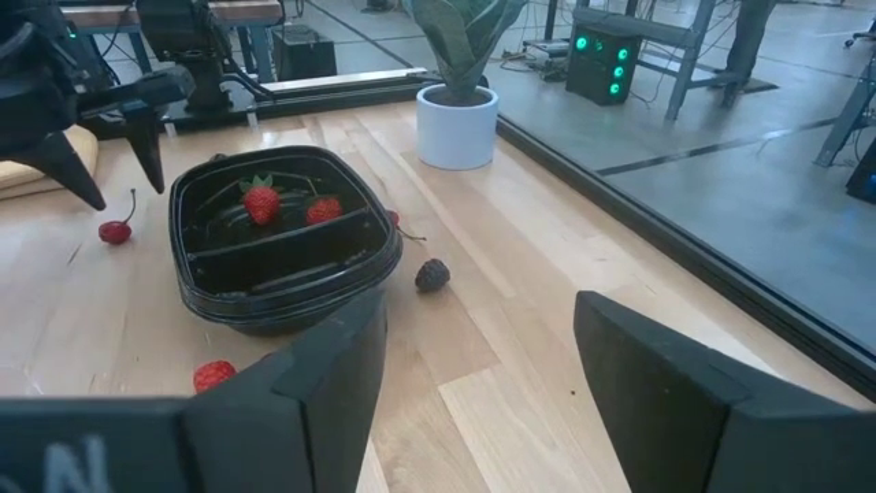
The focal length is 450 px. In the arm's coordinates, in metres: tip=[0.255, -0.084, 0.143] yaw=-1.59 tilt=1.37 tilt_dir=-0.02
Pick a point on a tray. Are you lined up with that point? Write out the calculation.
Tray: pixel (281, 254)
Going straight down, the gripper lands: below the image
Offset right in the image ≈ -0.133 m
Offset up in the image ≈ 0.209 m
Image right, in the arm's axes = (cos(yaw), sin(yaw)) = (cos(-1.59), sin(-1.59)) = (-0.019, -1.000)
Image up, in the arm's axes = (-sin(yaw), cos(yaw)) = (1.000, -0.019)
Move = offset right · image right + offset up · image up = -0.133 · (-0.019, -1.000) + 0.209 · (1.000, -0.019) = (0.212, 0.129) m
Goal = tip + move = (0.255, -0.084) + (0.212, 0.129) = (0.467, 0.045) m
Distance to move = √(0.212² + 0.129²) = 0.248 m
Lined up (within 0.02 m)? 0.248 ≥ 0.02, so no
